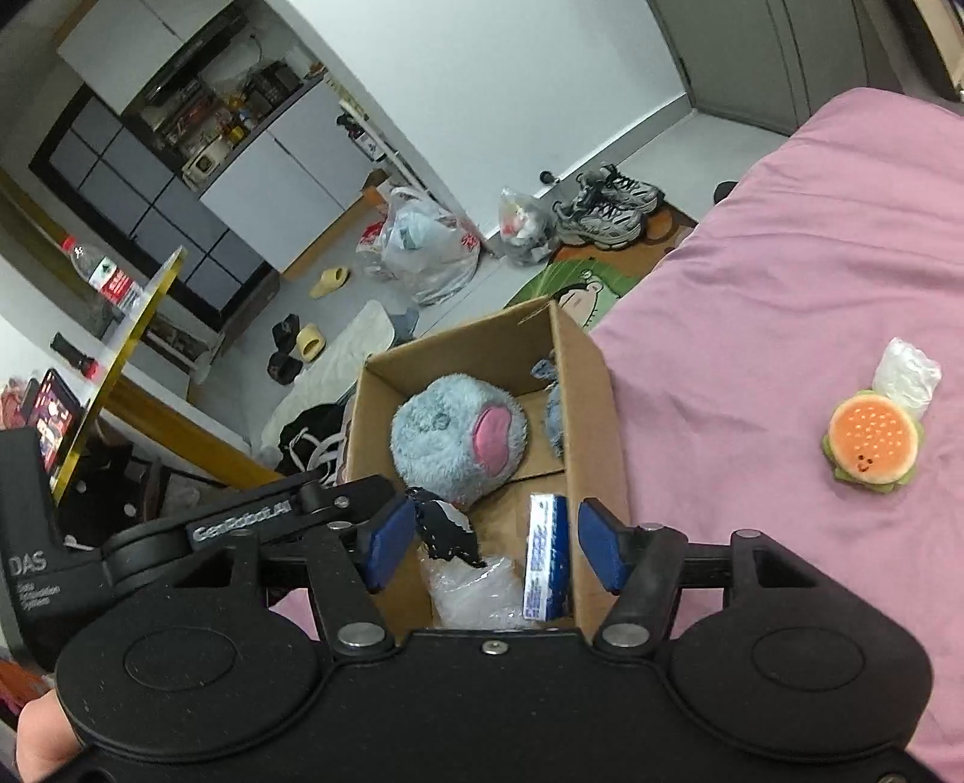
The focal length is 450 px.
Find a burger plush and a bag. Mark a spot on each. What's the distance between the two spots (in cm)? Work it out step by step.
Burger plush: pixel (872, 441), depth ≈ 17.4 cm
Bag: pixel (426, 249), depth ≈ 114.6 cm
Gap across the image ≈ 56.5 cm
Depth gap = 114.6 − 17.4 = 97.2 cm
Straight-line distance = √(gap across the image² + depth gap²) = √(56.5² + 97.2²) = 112.4 cm
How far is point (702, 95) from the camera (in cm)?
111.6
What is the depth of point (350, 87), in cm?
92.5
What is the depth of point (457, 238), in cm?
118.5
